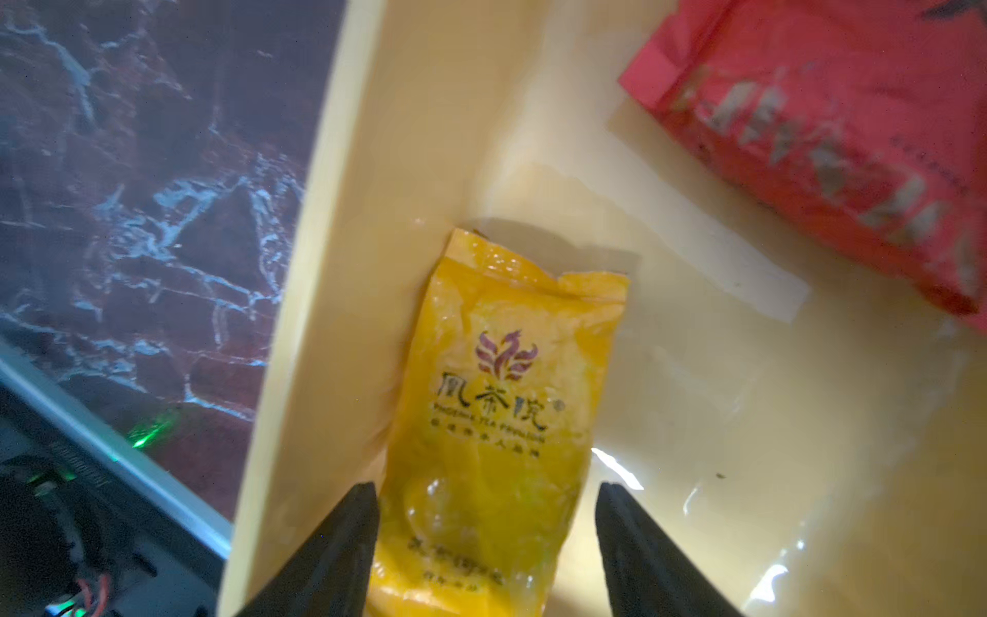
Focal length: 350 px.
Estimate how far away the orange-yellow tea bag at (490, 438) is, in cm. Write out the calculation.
Physical span: about 5.4 cm
Endpoints: (393, 417), (590, 461)
Span in the image = sqrt((590 - 393)^2 + (461 - 417)^2) = 202 px
Depth = focal length * physical span / span in the image = 350 * 5.4 / 202 = 9.4 cm
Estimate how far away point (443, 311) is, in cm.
9.5
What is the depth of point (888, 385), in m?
0.098
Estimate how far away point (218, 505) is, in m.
0.165
